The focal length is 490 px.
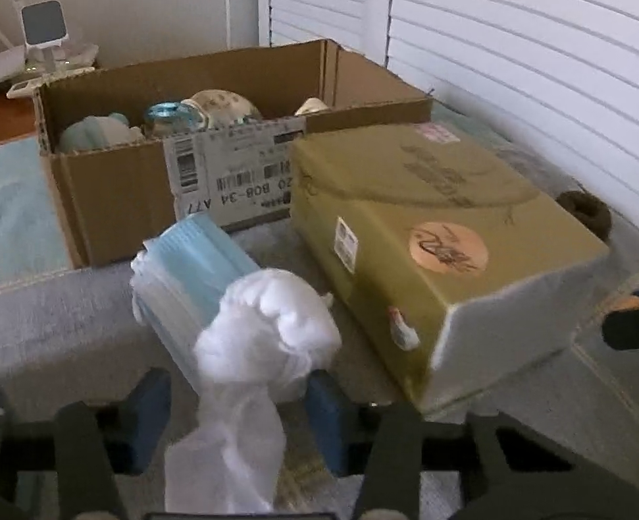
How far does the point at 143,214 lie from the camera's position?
233mm

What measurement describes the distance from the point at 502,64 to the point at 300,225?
0.944 ft

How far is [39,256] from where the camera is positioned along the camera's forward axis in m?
0.245

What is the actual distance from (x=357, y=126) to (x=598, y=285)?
167mm

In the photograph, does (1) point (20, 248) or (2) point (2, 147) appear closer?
(1) point (20, 248)

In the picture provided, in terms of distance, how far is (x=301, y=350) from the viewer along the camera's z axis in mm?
150

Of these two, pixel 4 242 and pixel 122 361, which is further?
pixel 4 242

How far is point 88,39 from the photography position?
791 mm

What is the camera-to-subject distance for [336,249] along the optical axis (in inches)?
8.60

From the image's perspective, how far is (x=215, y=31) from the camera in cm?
91.5

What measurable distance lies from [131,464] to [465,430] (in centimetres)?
7.0

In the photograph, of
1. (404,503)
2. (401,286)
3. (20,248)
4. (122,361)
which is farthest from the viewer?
(20,248)

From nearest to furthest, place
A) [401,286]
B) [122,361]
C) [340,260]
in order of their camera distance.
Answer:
[401,286]
[122,361]
[340,260]

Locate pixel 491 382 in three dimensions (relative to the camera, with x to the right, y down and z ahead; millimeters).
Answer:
(74, 51, 196)

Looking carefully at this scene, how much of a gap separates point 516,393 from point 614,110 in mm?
258

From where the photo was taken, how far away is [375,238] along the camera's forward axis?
185mm

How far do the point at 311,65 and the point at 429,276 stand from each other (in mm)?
268

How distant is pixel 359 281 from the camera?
8.07 inches

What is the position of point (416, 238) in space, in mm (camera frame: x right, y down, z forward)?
(35, -8, 174)

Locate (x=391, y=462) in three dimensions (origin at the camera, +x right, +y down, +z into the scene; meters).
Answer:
(0.013, 0.035, 0.079)

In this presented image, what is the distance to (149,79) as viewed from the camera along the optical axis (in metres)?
0.318

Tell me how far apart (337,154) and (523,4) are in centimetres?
28.1

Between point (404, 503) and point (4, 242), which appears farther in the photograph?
point (4, 242)
